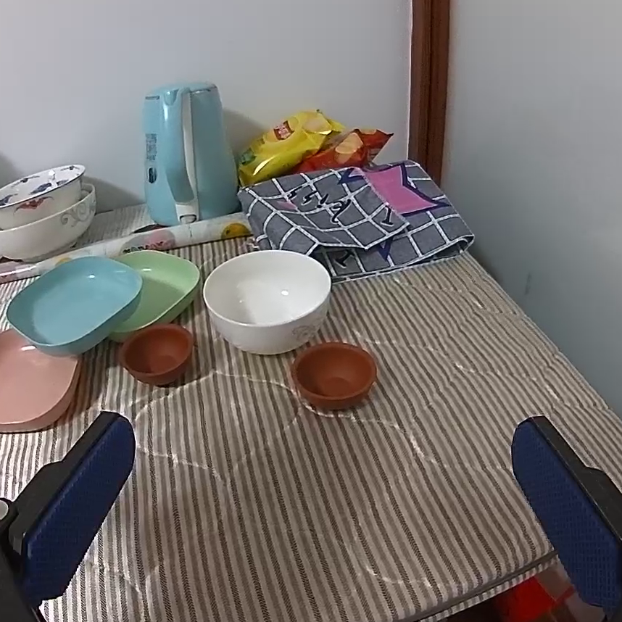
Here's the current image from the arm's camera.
To swap the places of the yellow snack packet at pixel <300, 134> and the light blue thermos jug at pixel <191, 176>, which way in the image must the yellow snack packet at pixel <300, 134> move, right or left?
left
The light blue thermos jug is not as close as the yellow snack packet at pixel <300, 134> to which side edge of the photo, right or left?
right
